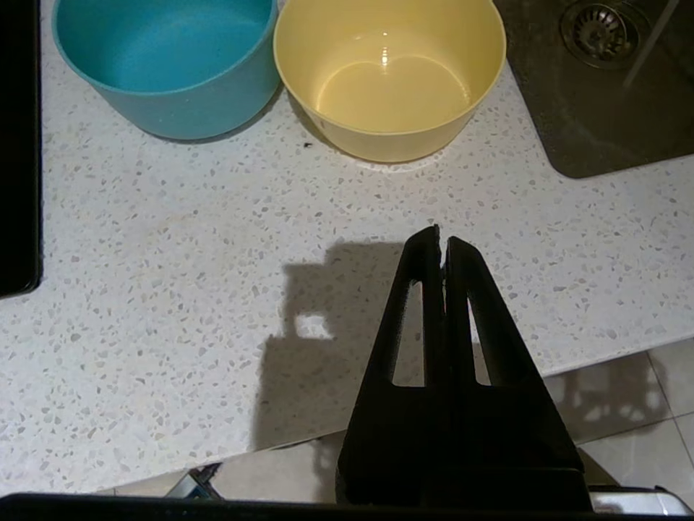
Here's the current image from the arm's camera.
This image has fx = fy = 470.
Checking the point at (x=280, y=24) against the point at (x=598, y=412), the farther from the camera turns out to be the point at (x=598, y=412).
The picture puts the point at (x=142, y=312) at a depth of 27 cm.
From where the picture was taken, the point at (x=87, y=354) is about 27 cm away.
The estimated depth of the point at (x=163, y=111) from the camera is 26 cm.
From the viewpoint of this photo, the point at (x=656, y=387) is 99 cm away.
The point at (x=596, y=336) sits 24 cm from the camera.
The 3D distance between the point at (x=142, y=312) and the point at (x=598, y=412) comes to 103 cm.
